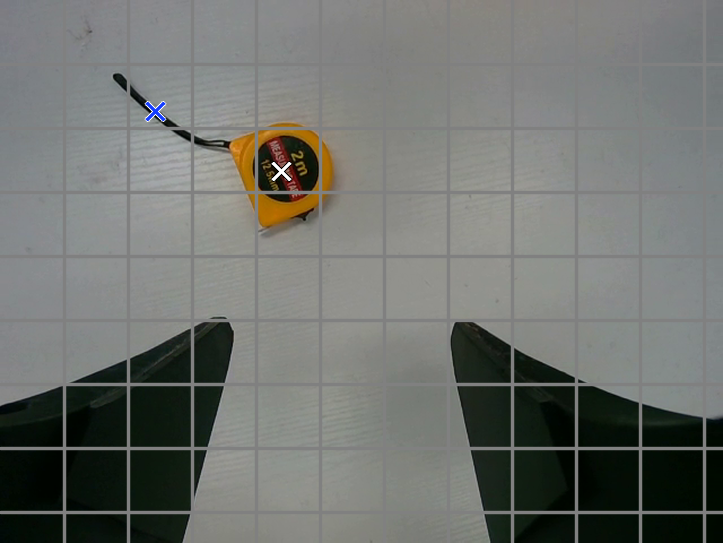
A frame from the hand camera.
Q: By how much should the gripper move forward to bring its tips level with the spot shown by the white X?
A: ~137 millimeters
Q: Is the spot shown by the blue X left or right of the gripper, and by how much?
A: left 121 millimeters
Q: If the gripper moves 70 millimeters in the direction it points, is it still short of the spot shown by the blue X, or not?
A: yep
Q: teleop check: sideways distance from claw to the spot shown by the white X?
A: left 41 millimeters
